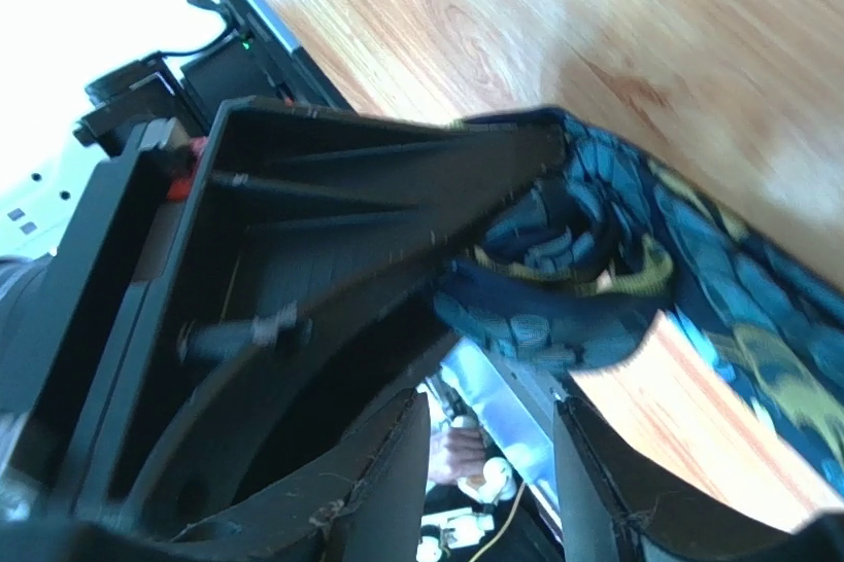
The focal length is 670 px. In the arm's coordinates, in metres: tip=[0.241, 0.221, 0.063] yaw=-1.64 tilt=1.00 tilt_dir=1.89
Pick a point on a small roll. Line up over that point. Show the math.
Small roll: at (554, 275)
Going straight down, the gripper lands at: (547, 363)
Offset right in the picture ≈ -0.013 m
Offset up in the picture ≈ 0.012 m
Picture right, in the arm's axes = (cos(yaw), sin(yaw)) = (cos(-1.64), sin(-1.64)) = (-0.069, -0.998)
Picture up, in the arm's axes = (-sin(yaw), cos(yaw)) = (0.998, -0.069)
Move = offset right × picture right + offset up × picture up = -0.013 × (-0.069, -0.998) + 0.012 × (0.998, -0.069) = (0.013, 0.012) m
New position = tip + move = (0.241, 0.221) + (0.013, 0.012) = (0.254, 0.233) m
Length of the move = √(0.013² + 0.012²) = 0.018 m
Lined up to begin with (within 0.02 m)? 0.018 < 0.02, so yes
